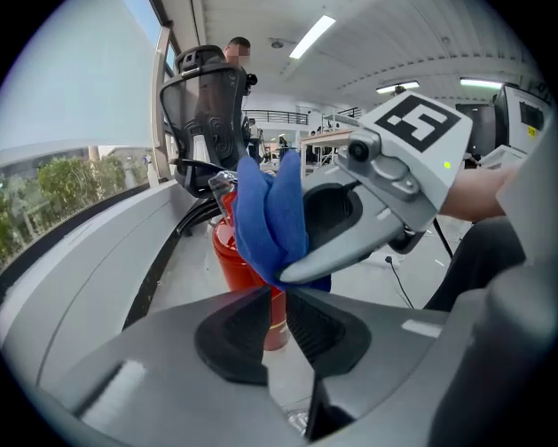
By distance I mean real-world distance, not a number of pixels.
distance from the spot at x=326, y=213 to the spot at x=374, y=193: 0.052 meters
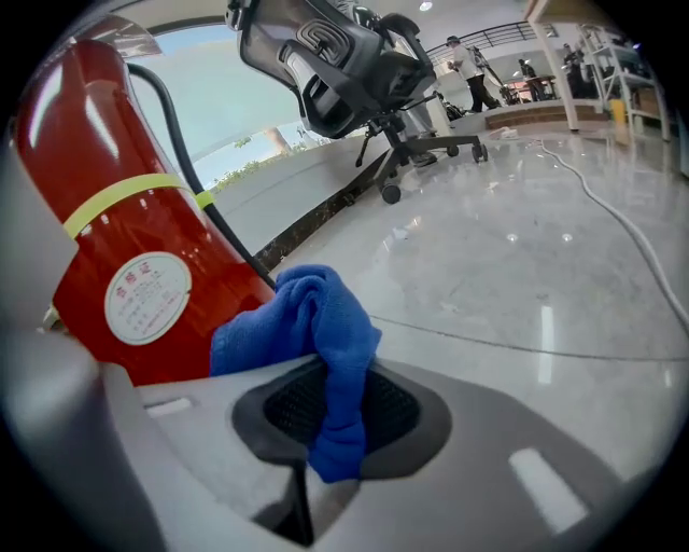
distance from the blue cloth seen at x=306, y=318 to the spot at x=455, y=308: 0.137 meters
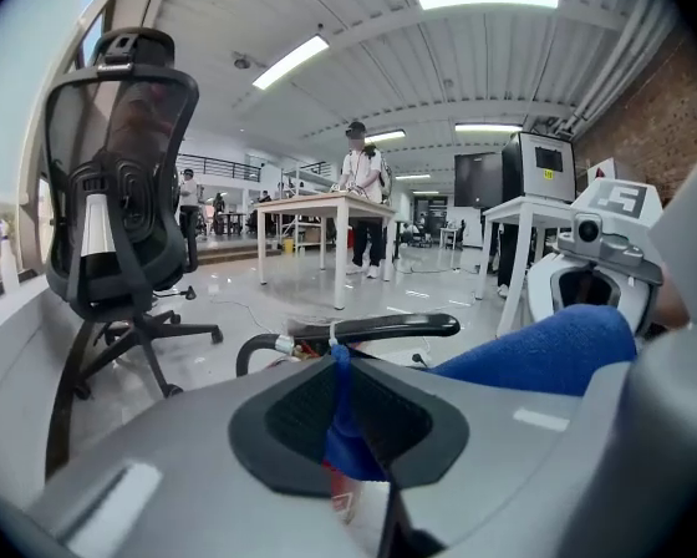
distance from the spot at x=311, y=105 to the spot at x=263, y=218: 2.733 meters
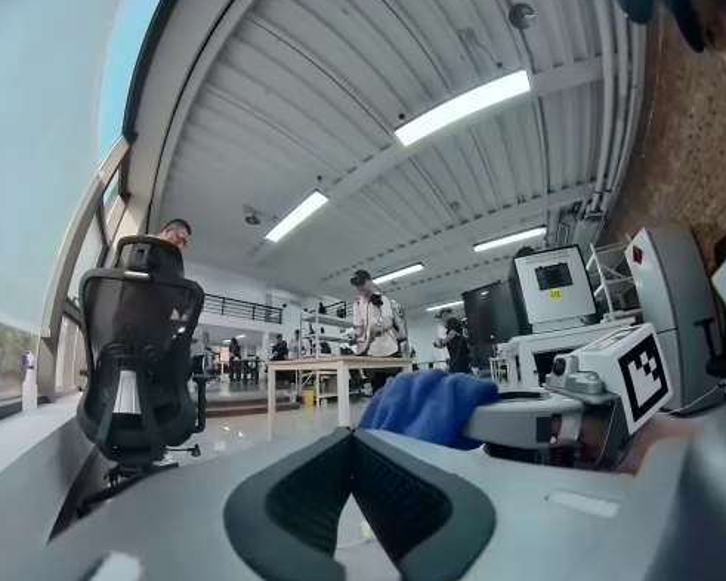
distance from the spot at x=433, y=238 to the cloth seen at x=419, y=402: 4.108 meters
